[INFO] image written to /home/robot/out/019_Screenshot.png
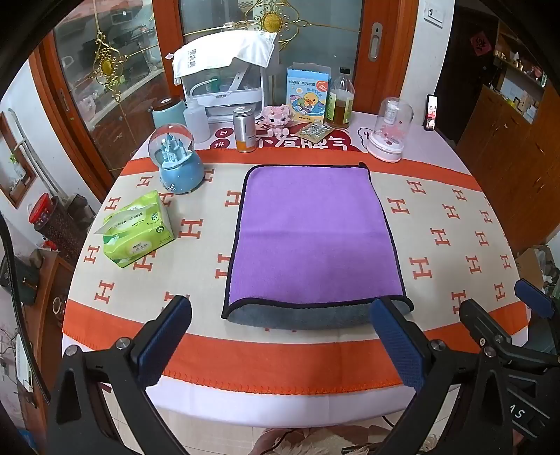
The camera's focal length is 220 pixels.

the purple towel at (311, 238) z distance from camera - 0.37 metres
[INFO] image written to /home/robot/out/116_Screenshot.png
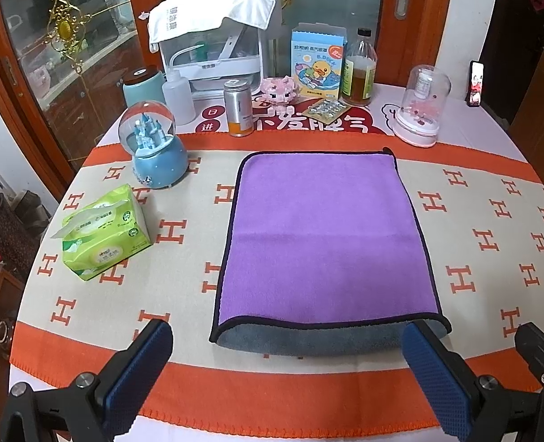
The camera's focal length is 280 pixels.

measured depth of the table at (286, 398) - 0.26 metres
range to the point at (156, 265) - 0.37 metres
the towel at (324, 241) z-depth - 0.38 metres
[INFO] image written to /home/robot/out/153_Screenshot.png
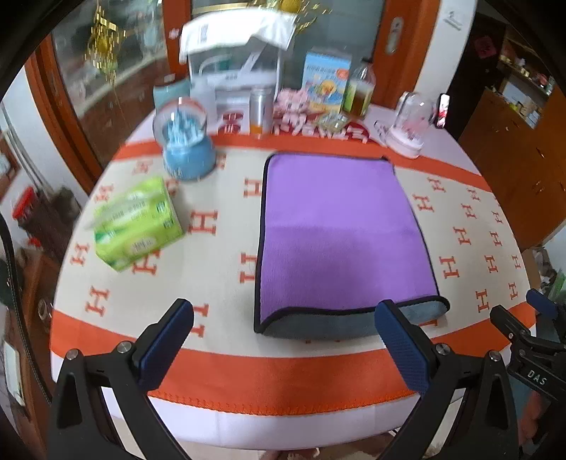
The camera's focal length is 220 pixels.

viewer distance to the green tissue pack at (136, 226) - 0.25 metres
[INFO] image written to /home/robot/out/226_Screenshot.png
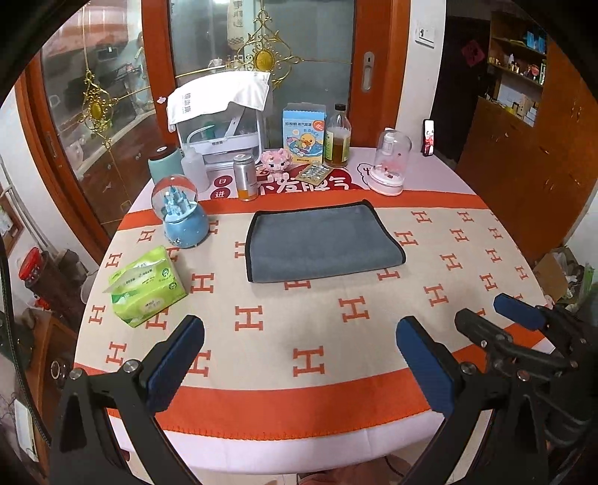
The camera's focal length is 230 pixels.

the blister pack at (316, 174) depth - 0.63 metres
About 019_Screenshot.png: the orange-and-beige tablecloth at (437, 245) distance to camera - 0.36 metres
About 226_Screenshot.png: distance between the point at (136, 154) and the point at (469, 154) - 2.66 metres
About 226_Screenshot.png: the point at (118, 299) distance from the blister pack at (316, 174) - 0.58 metres
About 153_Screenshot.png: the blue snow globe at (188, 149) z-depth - 0.32 metres
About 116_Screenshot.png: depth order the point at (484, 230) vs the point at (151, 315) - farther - the point at (484, 230)
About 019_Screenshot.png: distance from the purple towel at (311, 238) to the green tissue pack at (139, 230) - 0.30 metres
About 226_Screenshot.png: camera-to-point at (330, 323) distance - 0.35 metres
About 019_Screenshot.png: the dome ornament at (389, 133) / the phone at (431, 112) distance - 0.44 metres
